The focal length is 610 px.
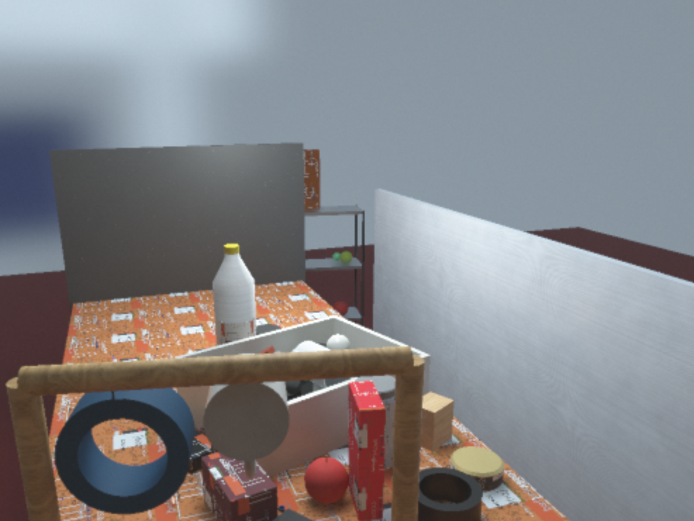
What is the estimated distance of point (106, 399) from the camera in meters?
0.497

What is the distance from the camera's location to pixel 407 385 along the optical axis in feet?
1.718

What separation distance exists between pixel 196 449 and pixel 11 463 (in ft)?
5.643

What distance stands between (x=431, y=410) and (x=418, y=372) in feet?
1.864

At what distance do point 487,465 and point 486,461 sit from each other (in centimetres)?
1.2

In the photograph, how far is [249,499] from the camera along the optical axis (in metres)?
0.821

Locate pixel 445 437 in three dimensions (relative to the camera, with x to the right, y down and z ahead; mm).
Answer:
(178, 321, 1096)

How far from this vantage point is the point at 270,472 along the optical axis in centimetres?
98.6

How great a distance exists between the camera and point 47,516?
500 mm

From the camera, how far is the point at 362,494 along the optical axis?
87.3 cm

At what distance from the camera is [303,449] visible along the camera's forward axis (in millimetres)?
1022

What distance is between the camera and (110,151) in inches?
71.02

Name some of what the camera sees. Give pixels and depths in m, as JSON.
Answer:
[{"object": "mug", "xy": [247, 420], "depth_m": 0.517}, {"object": "block", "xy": [437, 421], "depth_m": 1.063}]

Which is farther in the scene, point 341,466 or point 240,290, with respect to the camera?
point 240,290

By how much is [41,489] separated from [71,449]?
0.040 m

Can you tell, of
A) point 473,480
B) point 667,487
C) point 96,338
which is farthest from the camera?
point 96,338

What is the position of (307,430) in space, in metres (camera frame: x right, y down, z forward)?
(-0.067, 0.290, 1.020)
